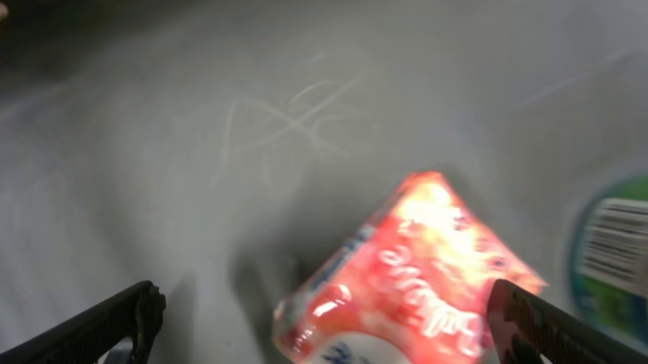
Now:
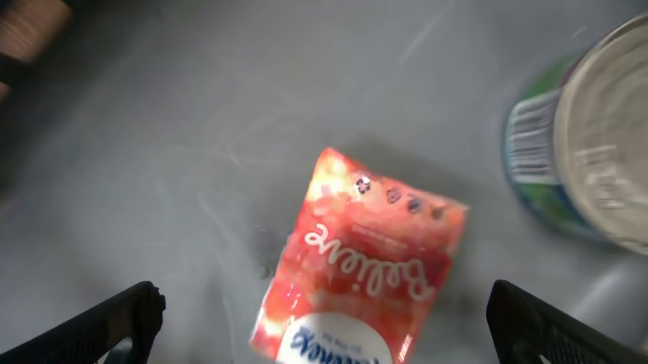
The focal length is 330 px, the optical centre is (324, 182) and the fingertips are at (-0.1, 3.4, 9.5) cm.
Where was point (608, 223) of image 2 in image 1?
out of view
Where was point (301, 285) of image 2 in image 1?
[359, 300]
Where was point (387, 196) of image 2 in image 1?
[475, 243]
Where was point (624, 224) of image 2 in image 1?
out of view
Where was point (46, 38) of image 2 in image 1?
out of view
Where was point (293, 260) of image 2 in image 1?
[359, 271]
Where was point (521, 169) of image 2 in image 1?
[594, 263]
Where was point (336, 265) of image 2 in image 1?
[401, 293]
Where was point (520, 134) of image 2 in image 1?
[607, 230]
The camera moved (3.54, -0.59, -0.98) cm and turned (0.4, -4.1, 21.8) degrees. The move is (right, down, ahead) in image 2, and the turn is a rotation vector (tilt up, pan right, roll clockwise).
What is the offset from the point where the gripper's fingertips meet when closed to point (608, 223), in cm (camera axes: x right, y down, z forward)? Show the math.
In image 1: out of view, so can't triangulate
Depth by eye ≈ 9.8 cm
Right of the camera ≈ 8.6 cm
Down from the camera ≈ 1.3 cm
From the fingertips = (right, down, depth) - fingertips = (8.6, 1.3, 9.8) - (-0.1, 3.4, 9.5) = (8.7, -2.1, 0.3) cm
If I closed now, would that point be between the fingertips? no
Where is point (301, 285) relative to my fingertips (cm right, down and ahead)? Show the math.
In image 1: (359, 300)
Lens distortion: small
Without the rotation = (359, 300) rotated by (-0.4, 4.1, -21.8) degrees = (425, 278)
Shift in x = 425 - 301 = 124 px
Pixels from centre = 425 - 324 = 101 px
Depth = (focal length · move right - pixels from centre · move ahead) / shift = (330 · 3.54 - 101 · (-0.98)) / 124 = (1168.2 - (-98.98)) / 124 = 1267.18 / 124 = 10.2 cm
Right of the camera = (x - centre x) · depth / focal length = (301 - 324) · 10.2 / 330 = -0.7 cm
Down from the camera = (y - centre y) · depth / focal length = (285 - 182) · 10.2 / 330 = 3.2 cm
From the fingertips = (right, down, depth) - fingertips = (-0.7, 3.2, 10.2) - (-0.1, 3.4, 9.5) = (-0.6, -0.2, 0.7) cm
If I closed now, would that point be between the fingertips? maybe
